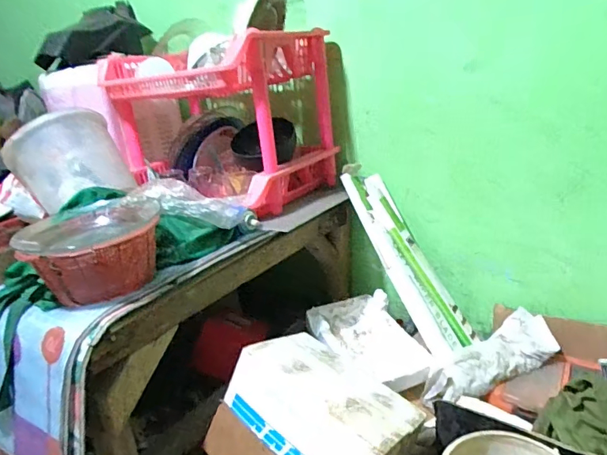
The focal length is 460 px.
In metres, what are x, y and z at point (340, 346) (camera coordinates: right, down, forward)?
(0.077, 0.249, 0.955)

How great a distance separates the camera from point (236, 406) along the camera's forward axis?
0.72 metres

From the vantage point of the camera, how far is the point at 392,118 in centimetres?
101.6

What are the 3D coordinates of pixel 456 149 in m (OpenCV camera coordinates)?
(0.322, -0.164, 0.959)

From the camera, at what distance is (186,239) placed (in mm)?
763

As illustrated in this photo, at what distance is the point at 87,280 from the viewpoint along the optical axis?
0.64 meters

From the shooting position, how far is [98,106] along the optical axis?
41.46 inches

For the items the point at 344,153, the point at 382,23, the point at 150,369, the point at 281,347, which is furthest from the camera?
the point at 344,153

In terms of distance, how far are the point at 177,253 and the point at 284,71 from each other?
490mm

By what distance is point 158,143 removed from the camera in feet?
4.01

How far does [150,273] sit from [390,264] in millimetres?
519

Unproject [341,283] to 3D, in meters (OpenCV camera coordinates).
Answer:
(0.099, 0.146, 1.182)

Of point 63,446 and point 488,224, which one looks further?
point 488,224

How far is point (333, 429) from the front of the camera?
628mm

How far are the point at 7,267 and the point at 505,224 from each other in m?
0.95

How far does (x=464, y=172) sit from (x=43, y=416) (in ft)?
2.82

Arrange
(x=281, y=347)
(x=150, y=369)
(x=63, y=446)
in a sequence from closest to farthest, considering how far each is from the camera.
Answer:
(x=63, y=446) < (x=150, y=369) < (x=281, y=347)

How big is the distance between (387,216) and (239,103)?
49.4 cm

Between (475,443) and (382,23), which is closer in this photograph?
(475,443)

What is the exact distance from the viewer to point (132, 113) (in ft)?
3.60

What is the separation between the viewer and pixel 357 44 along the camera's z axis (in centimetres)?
99.7

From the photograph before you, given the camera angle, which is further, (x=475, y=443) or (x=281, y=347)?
(x=281, y=347)

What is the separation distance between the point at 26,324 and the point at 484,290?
2.891ft
